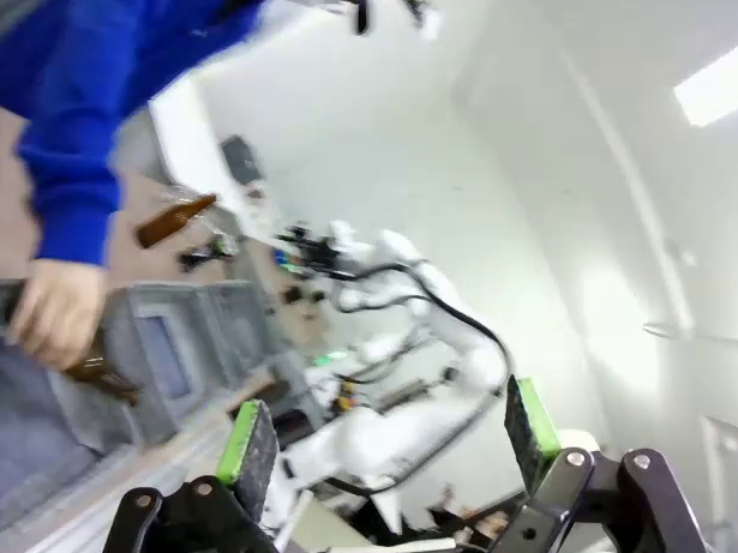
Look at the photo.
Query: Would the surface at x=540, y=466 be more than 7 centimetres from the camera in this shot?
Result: yes
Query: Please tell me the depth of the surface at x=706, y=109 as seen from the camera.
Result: Its depth is about 125 centimetres.
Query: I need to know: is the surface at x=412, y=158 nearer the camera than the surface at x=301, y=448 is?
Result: no
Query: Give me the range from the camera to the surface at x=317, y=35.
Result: Approximately 240 centimetres.
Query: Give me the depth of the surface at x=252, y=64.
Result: Roughly 246 centimetres from the viewpoint.
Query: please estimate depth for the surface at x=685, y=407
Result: Estimated at 218 centimetres.
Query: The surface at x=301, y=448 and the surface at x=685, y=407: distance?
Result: Close to 254 centimetres.
